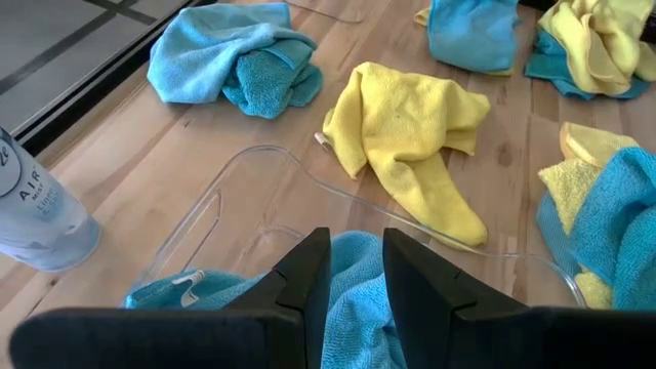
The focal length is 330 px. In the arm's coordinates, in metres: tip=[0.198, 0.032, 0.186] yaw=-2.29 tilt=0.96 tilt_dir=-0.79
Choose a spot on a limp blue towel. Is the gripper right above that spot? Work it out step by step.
Limp blue towel: pixel (361, 338)
Going straight down, the gripper lands at: (320, 348)
Offset right in the image ≈ 0.025 m
Offset up in the image ≈ -0.002 m
Image right, in the arm's axes = (cos(yaw), sin(yaw)) = (cos(-2.29), sin(-2.29)) = (-0.659, -0.752)
Image up, in the arm's axes = (-sin(yaw), cos(yaw)) = (0.752, -0.659)
Move = offset right * image right + offset up * image up = 0.025 * (-0.659, -0.752) + (-0.002) * (0.752, -0.659) = (-0.018, -0.017) m
New position = tip + move = (0.198, 0.032) + (-0.018, -0.017) = (0.180, 0.015) m
Distance to move = sqrt((-0.018)^2 + (-0.017)^2) = 0.025 m
Lined up (within 0.02 m)? 0.025 >= 0.02, so no
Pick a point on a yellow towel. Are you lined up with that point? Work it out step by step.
Yellow towel: pixel (404, 114)
Going straight down, the gripper lands at: (320, 348)
Offset right in the image ≈ 0.090 m
Offset up in the image ≈ 0.240 m
Image right, in the arm's axes = (cos(yaw), sin(yaw)) = (cos(-2.29), sin(-2.29)) = (-0.659, -0.752)
Image up, in the arm's axes = (-sin(yaw), cos(yaw)) = (0.752, -0.659)
Move = offset right * image right + offset up * image up = 0.090 * (-0.659, -0.752) + 0.240 * (0.752, -0.659) = (0.121, -0.226) m
New position = tip + move = (0.198, 0.032) + (0.121, -0.226) = (0.319, -0.194) m
Distance to move = sqrt(0.121^2 + (-0.226)^2) = 0.256 m
Lined up (within 0.02 m)? 0.256 >= 0.02, so no
